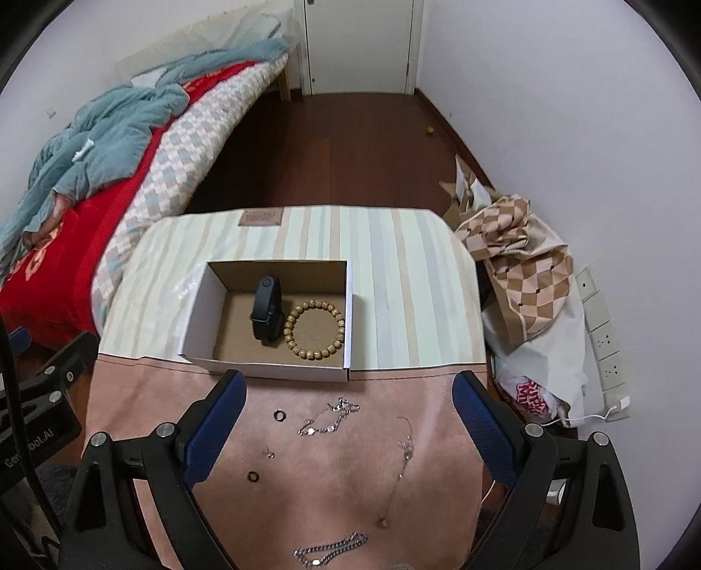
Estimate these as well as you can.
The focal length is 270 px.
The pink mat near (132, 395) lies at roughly 27.7 cm from the camera.
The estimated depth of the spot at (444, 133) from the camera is 145.0 cm.
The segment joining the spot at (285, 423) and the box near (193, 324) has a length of 15.3 cm.
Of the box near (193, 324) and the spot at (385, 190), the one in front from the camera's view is the box near (193, 324).
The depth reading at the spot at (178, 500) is 3.9 cm.
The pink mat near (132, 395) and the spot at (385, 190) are 116.7 cm apart.
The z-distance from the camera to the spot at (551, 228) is 71.2 cm.
